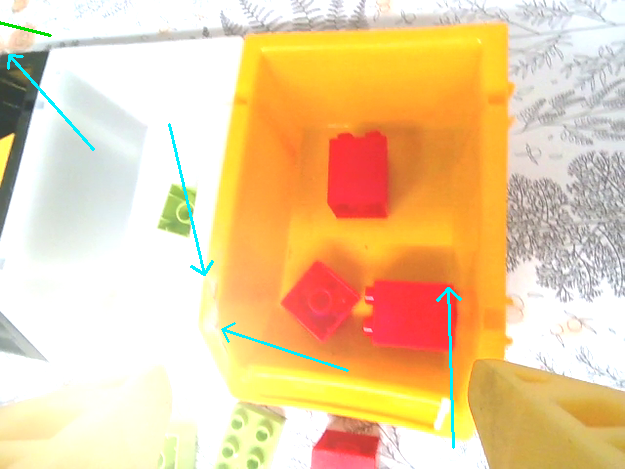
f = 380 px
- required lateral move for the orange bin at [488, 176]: Right
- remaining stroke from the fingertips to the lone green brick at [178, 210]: 153 millimetres
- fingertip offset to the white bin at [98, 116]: Left 137 millimetres; up 38 millimetres; forward 179 millimetres
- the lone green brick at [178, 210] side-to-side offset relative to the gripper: Left 86 millimetres
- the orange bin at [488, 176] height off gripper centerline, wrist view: Up 30 millimetres
